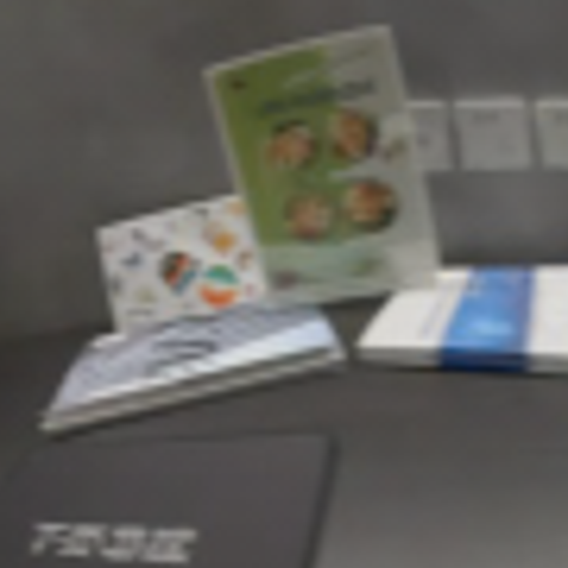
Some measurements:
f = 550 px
Give the depth of the grey table near (558, 508) relative to the camera.
Answer: 285 mm
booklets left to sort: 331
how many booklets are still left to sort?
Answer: there are 331 booklets left to sort.
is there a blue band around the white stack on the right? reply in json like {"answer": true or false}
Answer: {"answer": true}
Taking 300 mm as the threshold, is the green illustrated card near (312, 173) beyond it from the camera?
Answer: yes
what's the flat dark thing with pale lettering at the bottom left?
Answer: it looks like a dark cover or folder lying flat, with blocky pale lettering on it.
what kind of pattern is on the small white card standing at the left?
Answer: scattered colorful little drawings
